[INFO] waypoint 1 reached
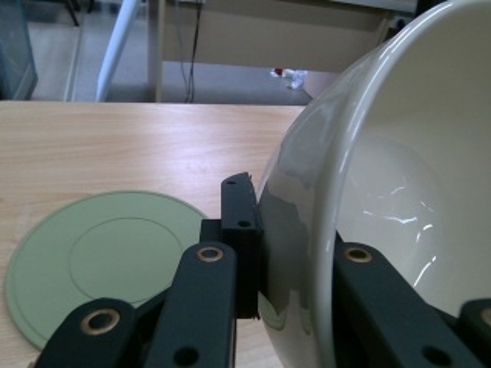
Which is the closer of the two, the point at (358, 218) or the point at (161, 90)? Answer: point at (358, 218)
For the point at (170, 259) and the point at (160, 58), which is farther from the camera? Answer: point at (160, 58)
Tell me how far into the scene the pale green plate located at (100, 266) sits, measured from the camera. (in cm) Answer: 24.0
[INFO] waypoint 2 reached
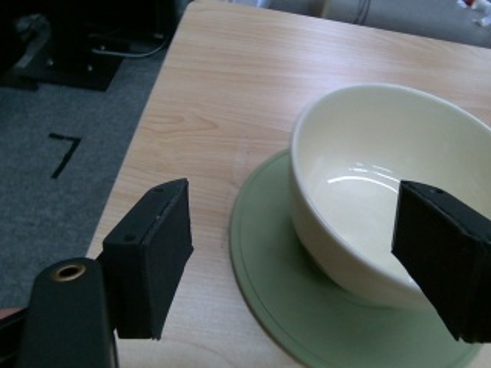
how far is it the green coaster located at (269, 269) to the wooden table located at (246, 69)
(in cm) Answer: 18.6
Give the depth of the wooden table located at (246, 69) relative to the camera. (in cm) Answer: 29.4
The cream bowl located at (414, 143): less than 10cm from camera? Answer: No.
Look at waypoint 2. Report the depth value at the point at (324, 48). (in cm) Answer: 33.0
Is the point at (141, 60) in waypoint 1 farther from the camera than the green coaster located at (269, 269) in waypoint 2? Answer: Yes.
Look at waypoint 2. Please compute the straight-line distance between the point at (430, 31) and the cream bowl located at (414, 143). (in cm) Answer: 197.3
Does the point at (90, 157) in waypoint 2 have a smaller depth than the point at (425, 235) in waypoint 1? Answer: No.
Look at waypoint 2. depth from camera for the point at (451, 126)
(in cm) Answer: 18.7
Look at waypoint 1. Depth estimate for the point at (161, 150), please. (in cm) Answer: 38.0
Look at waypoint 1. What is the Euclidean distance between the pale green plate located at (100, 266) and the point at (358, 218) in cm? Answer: 18.5
